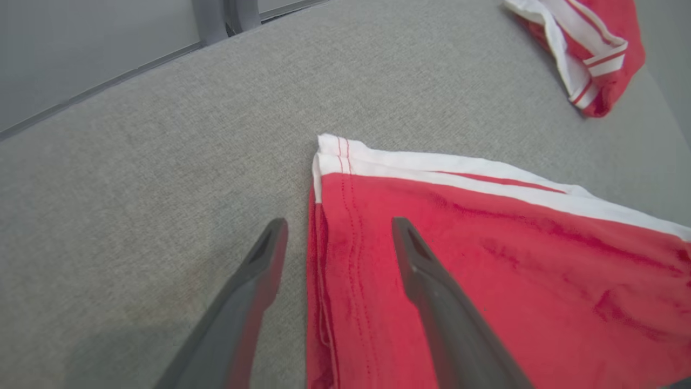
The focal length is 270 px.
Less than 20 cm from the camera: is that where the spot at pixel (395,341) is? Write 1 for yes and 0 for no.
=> 1
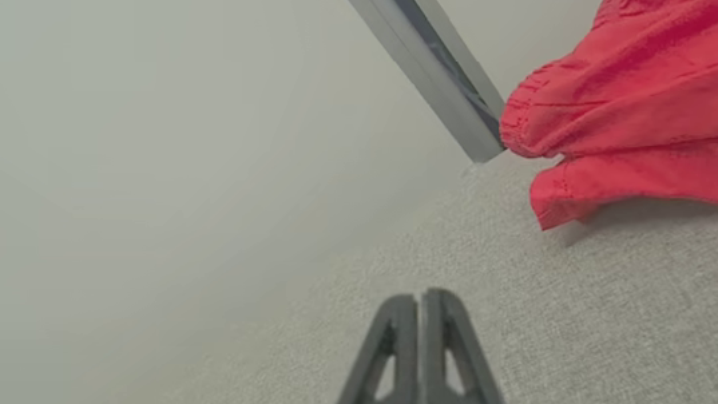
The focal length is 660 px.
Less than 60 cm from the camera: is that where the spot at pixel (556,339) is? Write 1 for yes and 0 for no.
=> 1
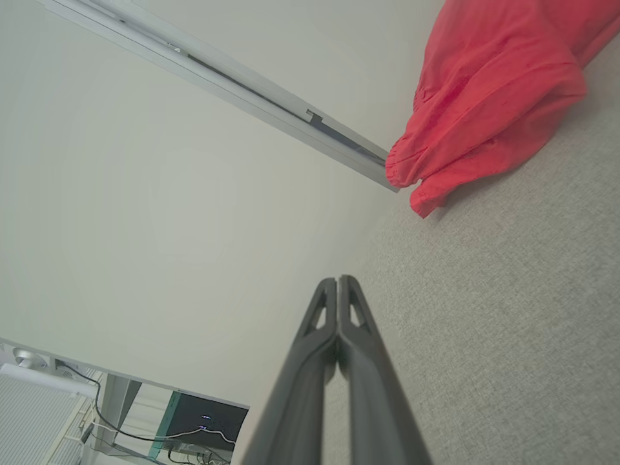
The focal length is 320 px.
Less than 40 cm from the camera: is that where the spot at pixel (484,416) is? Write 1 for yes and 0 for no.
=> 1
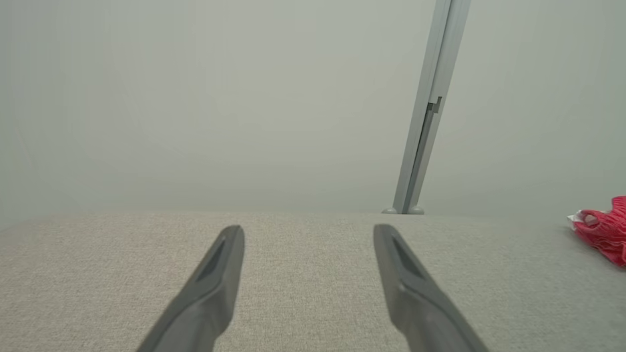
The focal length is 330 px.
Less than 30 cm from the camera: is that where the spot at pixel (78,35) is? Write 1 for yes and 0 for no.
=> 0
